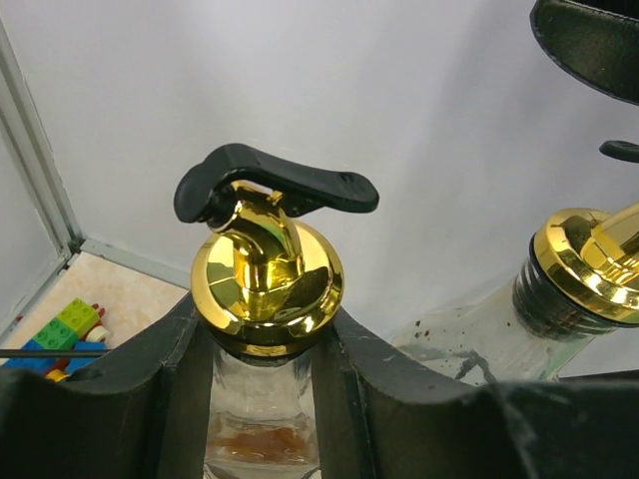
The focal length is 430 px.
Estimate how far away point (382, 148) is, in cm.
36.1
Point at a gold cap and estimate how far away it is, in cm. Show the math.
Pixel: (601, 251)
Edge pixels: (603, 212), (624, 325)
Span in the image = √((624 - 603)² + (325 - 212)²) = 115 px
True span ≈ 3.0 cm
Distance = focal length × true span / span in the image = 430 × 3.0 / 115 = 11.2 cm
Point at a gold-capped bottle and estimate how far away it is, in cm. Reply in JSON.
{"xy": [267, 268], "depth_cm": 9.6}
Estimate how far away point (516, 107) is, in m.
0.300
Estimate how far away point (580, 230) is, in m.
0.117
